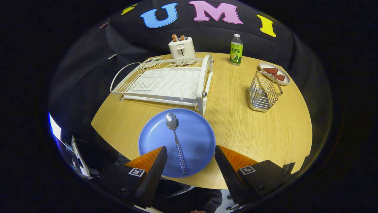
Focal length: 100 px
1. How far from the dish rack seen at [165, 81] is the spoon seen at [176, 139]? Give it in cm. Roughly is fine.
29 cm
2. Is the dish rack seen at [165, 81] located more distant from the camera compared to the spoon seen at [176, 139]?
yes
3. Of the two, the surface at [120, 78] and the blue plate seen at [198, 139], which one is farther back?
the surface at [120, 78]
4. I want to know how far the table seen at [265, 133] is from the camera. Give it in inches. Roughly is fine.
8 in
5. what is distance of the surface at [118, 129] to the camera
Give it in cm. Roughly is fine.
29 cm
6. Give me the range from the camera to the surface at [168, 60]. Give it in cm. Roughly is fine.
37 cm
